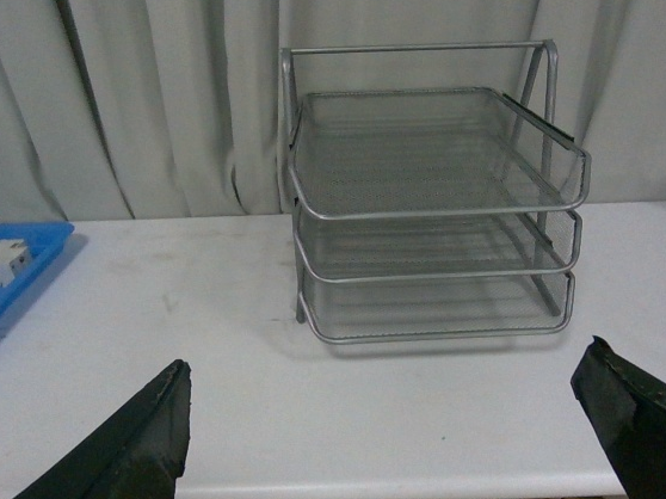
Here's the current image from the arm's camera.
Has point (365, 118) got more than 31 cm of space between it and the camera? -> yes
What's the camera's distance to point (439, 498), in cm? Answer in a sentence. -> In this image, the depth of point (439, 498) is roughly 35.8 cm.
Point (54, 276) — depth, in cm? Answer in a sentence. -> The range from the camera to point (54, 276) is 61.2 cm.
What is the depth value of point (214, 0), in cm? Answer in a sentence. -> The camera is separated from point (214, 0) by 57.7 cm.
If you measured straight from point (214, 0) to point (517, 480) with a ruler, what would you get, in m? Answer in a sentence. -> The 3D distance between point (214, 0) and point (517, 480) comes to 0.600 m.
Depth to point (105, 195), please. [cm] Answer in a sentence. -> Measured from the camera, point (105, 195) is 71.8 cm away.
